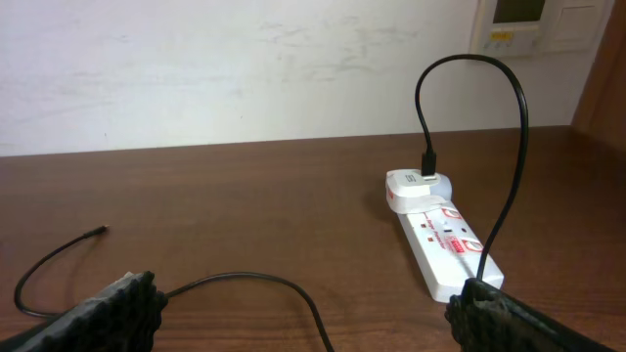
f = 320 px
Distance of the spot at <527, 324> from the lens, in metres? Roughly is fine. Approx. 0.07 metres
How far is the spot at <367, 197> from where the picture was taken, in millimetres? Approx. 447 millimetres
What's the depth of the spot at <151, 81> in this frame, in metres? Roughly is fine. Approx. 0.57 metres
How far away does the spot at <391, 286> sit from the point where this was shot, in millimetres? Approx. 309 millimetres
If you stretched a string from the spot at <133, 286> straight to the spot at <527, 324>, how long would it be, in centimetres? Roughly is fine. Approx. 9 centimetres
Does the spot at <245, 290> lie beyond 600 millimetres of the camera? Nope
